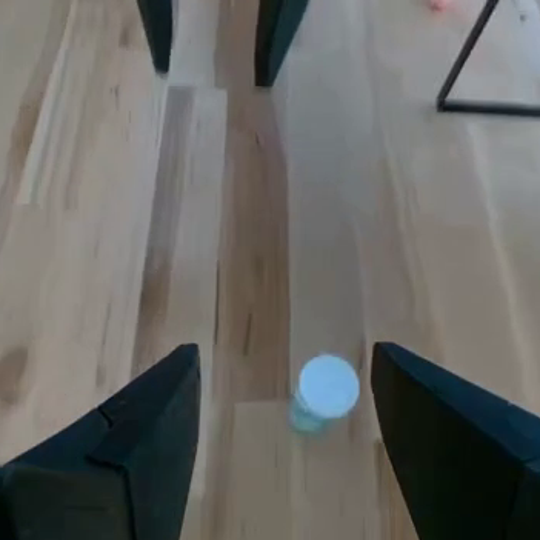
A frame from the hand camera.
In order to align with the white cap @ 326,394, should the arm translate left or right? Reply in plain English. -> It's right for the white cap @ 326,394.
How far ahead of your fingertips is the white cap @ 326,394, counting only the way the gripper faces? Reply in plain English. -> About 8.4 cm along the axis.
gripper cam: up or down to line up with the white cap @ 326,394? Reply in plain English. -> Camera frame says down.
